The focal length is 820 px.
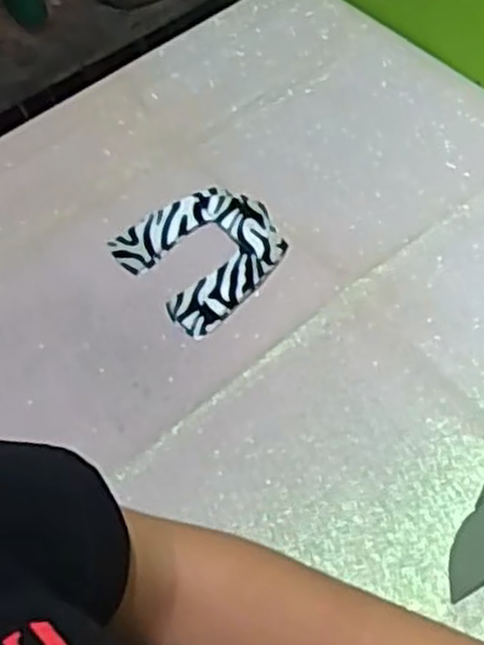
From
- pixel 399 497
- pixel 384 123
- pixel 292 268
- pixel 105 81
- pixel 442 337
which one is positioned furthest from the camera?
pixel 105 81

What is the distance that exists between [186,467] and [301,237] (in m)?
0.250

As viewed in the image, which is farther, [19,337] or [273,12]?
[273,12]

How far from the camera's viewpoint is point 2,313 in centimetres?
78.9

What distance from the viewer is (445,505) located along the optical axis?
0.604 metres

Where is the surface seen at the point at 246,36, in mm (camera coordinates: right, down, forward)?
(6, -338, 955)

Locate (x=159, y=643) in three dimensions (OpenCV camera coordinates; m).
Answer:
(-0.036, 0.141, 0.371)

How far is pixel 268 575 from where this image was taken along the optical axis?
39.0 cm

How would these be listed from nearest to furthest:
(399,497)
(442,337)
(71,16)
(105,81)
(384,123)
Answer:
(399,497)
(442,337)
(384,123)
(105,81)
(71,16)

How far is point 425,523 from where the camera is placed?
600mm

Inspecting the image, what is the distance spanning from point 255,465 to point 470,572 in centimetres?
18.1

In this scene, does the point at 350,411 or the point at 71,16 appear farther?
the point at 71,16

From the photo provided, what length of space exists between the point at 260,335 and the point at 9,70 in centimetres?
49.8

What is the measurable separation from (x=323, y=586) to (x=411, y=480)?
0.243 metres

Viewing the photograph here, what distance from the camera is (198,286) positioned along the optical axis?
74.9 cm

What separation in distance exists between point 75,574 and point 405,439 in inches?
15.60

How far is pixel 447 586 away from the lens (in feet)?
1.889

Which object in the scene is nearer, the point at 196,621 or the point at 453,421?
the point at 196,621

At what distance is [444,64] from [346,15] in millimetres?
149

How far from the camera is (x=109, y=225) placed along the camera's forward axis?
81.3 centimetres

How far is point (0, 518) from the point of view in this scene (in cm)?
28.9

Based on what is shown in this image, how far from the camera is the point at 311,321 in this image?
28.33 inches

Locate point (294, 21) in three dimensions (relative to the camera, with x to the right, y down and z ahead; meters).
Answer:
(0.062, -0.358, 0.955)
